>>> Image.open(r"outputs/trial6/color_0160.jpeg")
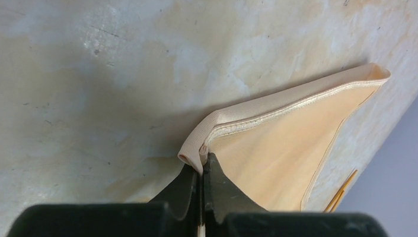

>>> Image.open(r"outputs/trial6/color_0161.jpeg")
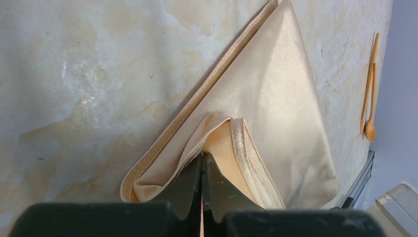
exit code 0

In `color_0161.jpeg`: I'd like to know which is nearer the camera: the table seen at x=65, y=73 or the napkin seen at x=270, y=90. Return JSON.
{"result": "table"}

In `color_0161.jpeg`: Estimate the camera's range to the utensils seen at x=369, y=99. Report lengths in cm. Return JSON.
{"result_cm": 51.3}

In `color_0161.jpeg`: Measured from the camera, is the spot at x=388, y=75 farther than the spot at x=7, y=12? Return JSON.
{"result": true}

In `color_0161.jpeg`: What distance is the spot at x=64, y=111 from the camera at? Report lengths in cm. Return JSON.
{"result_cm": 9.5}

